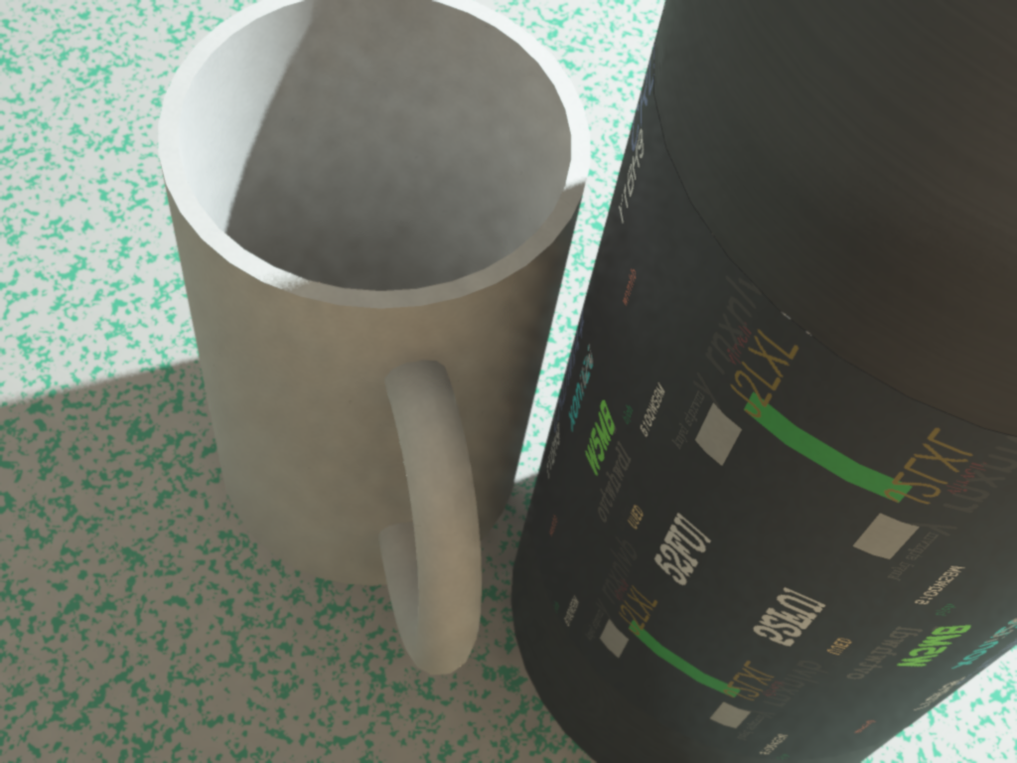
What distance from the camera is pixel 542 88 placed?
0.213m

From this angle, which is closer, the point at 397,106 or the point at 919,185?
the point at 919,185

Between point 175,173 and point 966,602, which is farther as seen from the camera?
point 175,173

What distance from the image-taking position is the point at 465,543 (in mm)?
190

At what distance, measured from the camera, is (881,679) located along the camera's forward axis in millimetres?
184

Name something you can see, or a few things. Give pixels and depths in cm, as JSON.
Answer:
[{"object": "mug", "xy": [374, 203], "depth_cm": 26.4}]

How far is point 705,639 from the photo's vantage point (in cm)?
18.9

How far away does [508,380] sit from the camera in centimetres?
22.0

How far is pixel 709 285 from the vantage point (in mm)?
137

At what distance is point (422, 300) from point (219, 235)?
31 mm

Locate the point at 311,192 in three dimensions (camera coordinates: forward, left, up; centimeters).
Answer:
(25.5, 3.9, 3.8)

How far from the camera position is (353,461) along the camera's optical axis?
22.4cm

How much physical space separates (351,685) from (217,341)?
87 mm

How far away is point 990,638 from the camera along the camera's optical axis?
17.3cm

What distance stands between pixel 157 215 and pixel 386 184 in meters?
0.086

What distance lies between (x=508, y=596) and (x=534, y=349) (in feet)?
0.244

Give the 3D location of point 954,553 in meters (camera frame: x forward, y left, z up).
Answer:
(0.146, -0.051, -0.020)

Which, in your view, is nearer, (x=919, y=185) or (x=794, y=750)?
(x=919, y=185)
